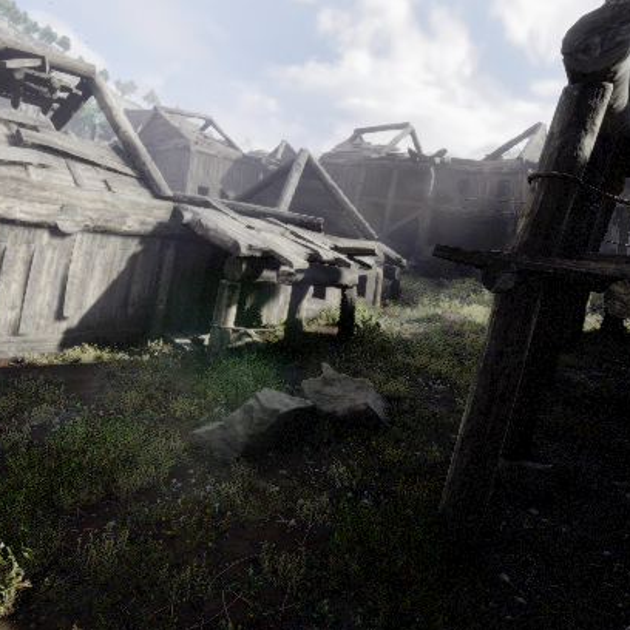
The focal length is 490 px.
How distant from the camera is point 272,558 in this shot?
16.9ft

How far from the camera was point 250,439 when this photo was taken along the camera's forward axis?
687 centimetres

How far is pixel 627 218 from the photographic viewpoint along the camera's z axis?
16650 millimetres

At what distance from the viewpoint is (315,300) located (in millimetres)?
16257

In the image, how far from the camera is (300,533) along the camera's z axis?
5.55m

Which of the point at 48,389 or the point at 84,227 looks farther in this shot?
the point at 84,227

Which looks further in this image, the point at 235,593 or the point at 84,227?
the point at 84,227

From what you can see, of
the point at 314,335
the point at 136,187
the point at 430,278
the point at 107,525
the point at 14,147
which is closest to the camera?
the point at 107,525

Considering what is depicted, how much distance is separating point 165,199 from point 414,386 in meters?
6.80

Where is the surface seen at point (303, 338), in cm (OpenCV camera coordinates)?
(-30, 56, 1353)

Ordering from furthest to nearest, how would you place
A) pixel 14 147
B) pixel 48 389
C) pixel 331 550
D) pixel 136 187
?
pixel 136 187 → pixel 14 147 → pixel 48 389 → pixel 331 550

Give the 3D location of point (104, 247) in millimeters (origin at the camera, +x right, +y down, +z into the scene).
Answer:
(-4339, -1440, 10224)

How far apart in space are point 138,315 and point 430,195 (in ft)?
68.5

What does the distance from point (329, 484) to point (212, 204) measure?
8.00 m

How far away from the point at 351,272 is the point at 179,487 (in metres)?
8.49

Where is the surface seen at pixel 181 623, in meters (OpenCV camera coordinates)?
(-1.04, 2.36, 4.30)

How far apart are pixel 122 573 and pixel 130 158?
9608mm

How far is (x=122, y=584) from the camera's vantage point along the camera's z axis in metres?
4.60

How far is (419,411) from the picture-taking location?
352 inches

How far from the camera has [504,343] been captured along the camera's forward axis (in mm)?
4828

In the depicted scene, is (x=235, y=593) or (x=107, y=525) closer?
(x=235, y=593)

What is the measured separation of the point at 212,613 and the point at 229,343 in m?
6.43

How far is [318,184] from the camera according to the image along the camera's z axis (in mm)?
19928
